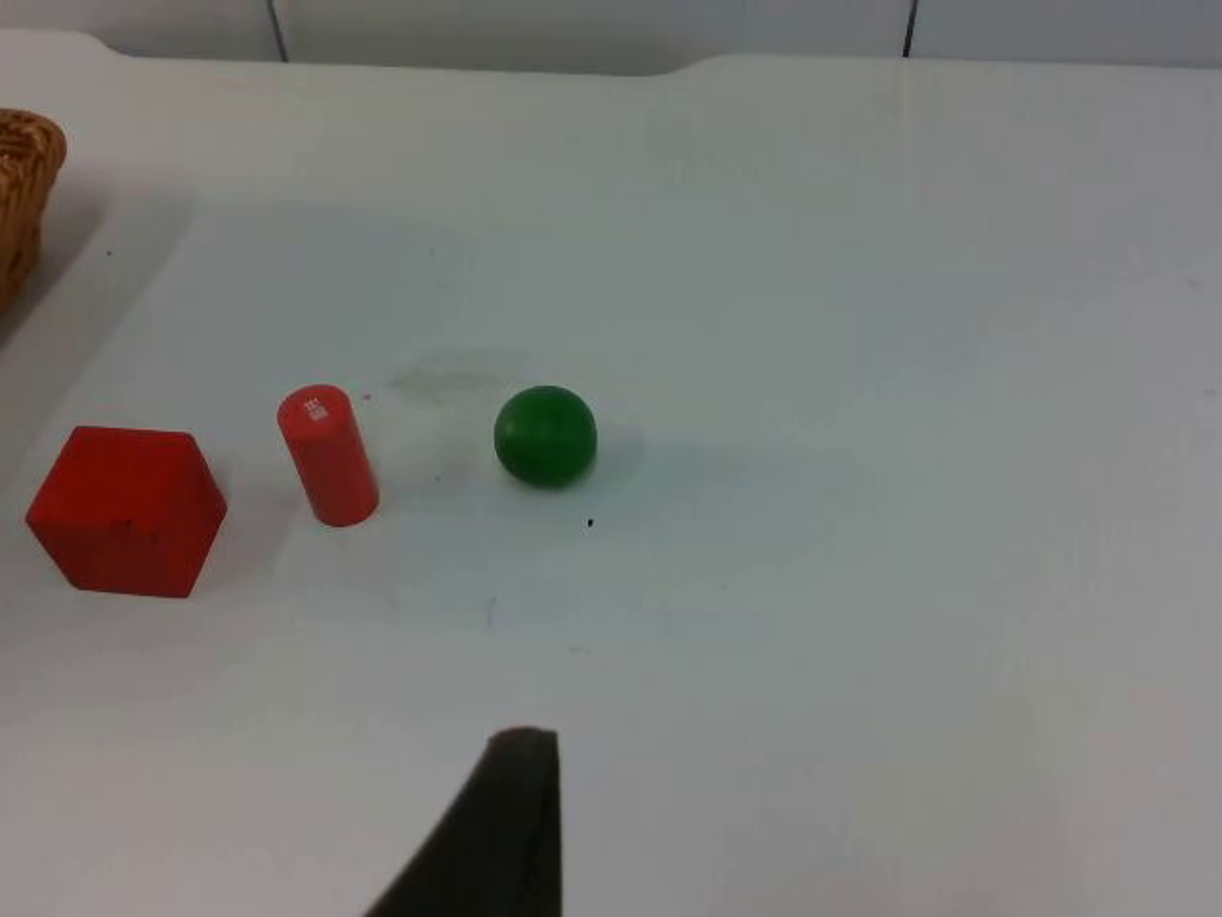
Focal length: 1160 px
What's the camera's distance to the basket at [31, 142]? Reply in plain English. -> The basket at [31, 142] appears at a camera distance of 55.4 centimetres.
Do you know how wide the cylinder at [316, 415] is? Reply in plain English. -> The real-world width of the cylinder at [316, 415] is close to 2.8 centimetres.
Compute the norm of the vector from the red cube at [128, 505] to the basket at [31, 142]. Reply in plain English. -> Measured in 3D, the distance from the red cube at [128, 505] to the basket at [31, 142] is 22.4 centimetres.
